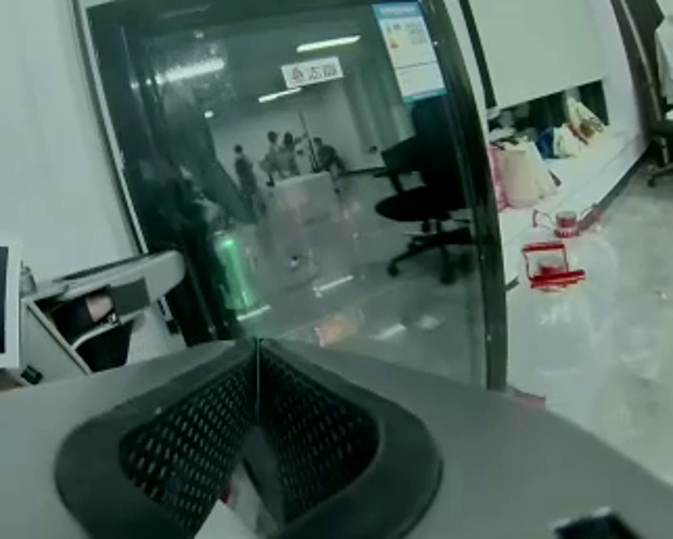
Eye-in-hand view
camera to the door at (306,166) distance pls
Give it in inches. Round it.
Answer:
around 11 in
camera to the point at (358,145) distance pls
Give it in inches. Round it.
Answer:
around 12 in
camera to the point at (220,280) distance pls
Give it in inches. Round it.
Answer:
around 11 in
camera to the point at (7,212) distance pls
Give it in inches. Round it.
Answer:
around 21 in
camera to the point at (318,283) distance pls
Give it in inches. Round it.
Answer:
around 13 in
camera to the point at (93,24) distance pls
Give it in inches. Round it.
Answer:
around 6 in
